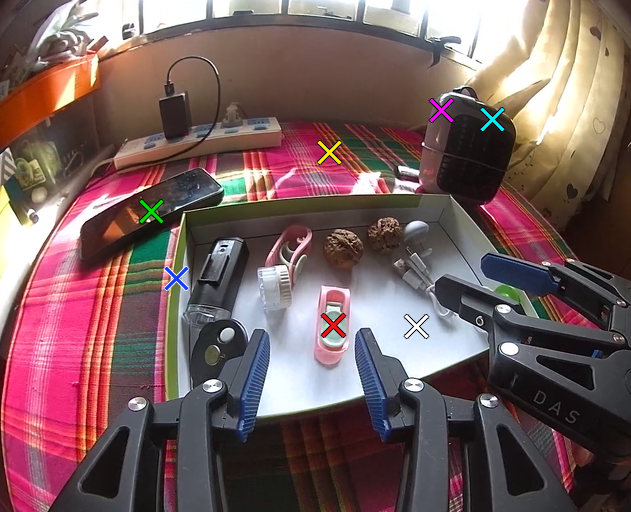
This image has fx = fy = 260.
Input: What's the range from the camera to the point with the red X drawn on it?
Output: 13.8cm
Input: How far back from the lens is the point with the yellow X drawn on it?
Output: 35.0cm
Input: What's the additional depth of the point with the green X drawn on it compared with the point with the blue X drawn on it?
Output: 7.2cm
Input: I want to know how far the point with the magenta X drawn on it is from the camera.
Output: 22.4cm
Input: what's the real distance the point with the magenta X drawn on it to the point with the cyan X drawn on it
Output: 6.3cm
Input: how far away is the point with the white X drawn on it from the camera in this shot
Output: 16.7cm
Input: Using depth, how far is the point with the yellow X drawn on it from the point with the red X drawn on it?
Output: 28.3cm
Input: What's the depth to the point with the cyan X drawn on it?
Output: 20.9cm
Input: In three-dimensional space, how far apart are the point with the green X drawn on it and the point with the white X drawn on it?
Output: 25.0cm
